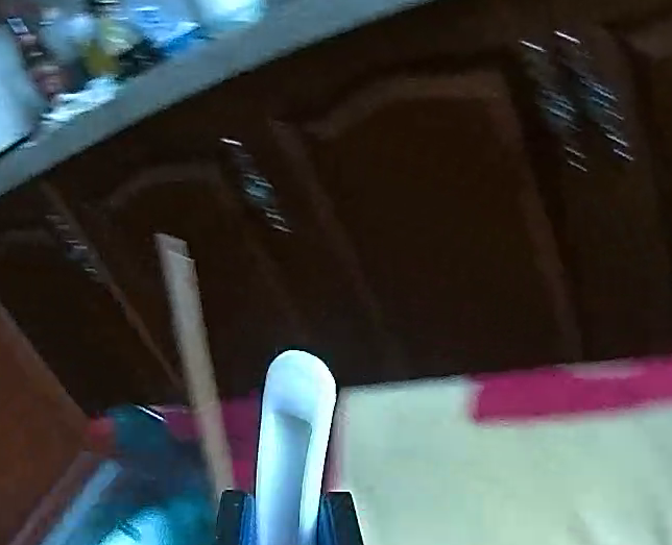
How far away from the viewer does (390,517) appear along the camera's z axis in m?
0.386

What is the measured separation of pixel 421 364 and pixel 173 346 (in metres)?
0.451

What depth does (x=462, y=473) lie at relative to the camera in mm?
372

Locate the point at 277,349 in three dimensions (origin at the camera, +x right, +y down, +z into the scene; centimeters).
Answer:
(-9.3, 12.3, 101.7)

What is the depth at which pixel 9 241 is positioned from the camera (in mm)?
1105

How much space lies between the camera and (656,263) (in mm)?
690

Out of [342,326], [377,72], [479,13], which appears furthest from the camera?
[342,326]

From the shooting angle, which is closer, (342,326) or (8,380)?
(342,326)

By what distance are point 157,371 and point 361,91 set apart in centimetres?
70.7

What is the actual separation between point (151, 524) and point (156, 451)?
0.171 ft

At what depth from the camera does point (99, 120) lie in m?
0.844

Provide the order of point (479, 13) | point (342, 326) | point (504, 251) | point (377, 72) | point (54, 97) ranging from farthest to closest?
point (54, 97)
point (342, 326)
point (504, 251)
point (377, 72)
point (479, 13)

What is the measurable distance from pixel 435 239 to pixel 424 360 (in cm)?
20.7

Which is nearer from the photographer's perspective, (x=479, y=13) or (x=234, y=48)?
(x=479, y=13)

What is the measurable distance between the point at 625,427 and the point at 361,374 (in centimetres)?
66.6

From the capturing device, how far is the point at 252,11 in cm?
88.6

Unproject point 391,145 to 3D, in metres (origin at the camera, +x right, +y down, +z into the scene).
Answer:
(0.066, -0.148, 0.737)

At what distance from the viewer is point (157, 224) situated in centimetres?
94.7

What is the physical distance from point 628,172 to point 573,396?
15.16 inches

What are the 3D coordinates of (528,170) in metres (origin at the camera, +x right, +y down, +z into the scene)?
(0.215, -0.117, 0.692)

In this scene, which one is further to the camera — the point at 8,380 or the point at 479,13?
the point at 8,380

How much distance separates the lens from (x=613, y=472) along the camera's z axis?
32.4cm

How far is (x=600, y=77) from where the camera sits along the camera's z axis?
1.963 feet
